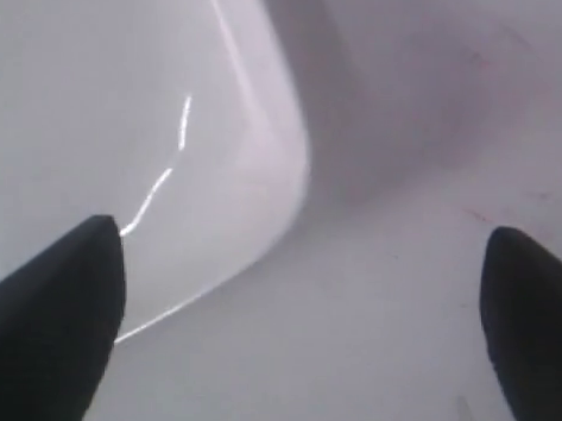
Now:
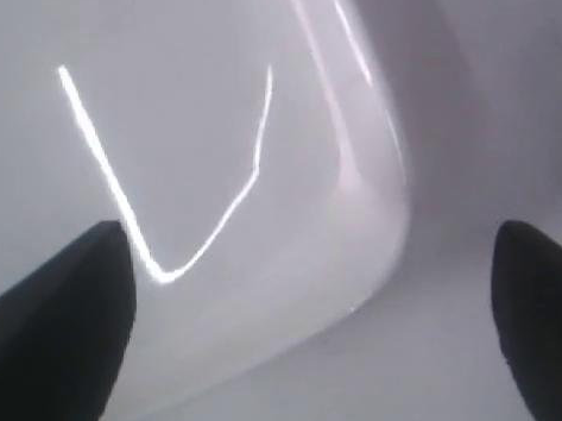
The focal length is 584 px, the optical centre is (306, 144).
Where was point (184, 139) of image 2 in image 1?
[96, 113]
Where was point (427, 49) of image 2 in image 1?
[319, 44]
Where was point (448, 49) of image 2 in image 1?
[337, 45]
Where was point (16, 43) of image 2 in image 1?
out of view
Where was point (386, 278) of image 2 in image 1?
[279, 240]
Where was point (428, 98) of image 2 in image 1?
[319, 85]
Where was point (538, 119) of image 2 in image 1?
[405, 107]
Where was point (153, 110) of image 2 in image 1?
[65, 84]
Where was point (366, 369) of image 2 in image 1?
[258, 320]
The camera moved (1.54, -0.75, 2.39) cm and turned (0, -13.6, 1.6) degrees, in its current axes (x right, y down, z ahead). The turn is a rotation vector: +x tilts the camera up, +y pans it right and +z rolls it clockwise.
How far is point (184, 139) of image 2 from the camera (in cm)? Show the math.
Same point in image 1: (96, 113)
Lens distortion: small
With the camera's turn undone = (96, 113) rotated by (0, 13.6, -1.6) degrees = (242, 118)
Parallax in x = 242 - 184 = 58 px
Pixels from centre = 242 - 306 = -64 px
Depth = (focal length * move right - pixels from centre * move ahead) / parallax = (584 * 1.54 - (-64) * 2.39) / 58 = (899.36 - (-152.96)) / 58 = 1052.32 / 58 = 18.1 cm
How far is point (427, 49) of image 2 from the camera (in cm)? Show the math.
Same point in image 1: (319, 44)
Lens distortion: small
With the camera's turn undone = (319, 44) rotated by (0, 13.6, -1.6) degrees = (458, 38)
Parallax in x = 458 - 427 = 31 px
Pixels from centre = 458 - 306 = 152 px
Depth = (focal length * move right - pixels from centre * move ahead) / parallax = (584 * 1.54 - 152 * 2.39) / 31 = (899.36 - 363.28) / 31 = 536.08 / 31 = 17.3 cm
